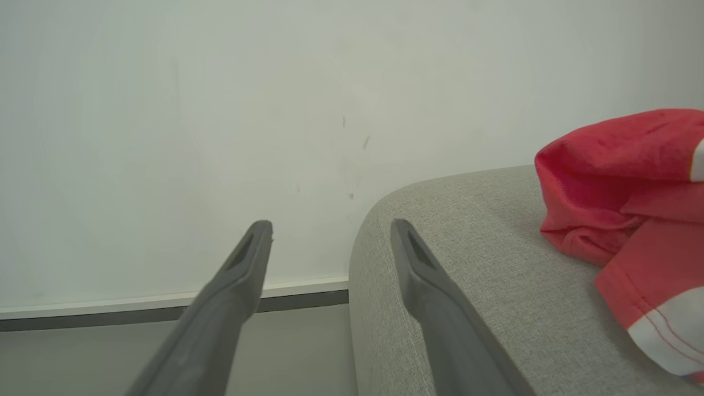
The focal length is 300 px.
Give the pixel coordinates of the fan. Can't see any fan.
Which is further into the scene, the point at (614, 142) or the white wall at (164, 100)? The white wall at (164, 100).
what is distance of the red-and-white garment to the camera 6.1 inches.
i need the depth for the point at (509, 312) 7.0 inches.
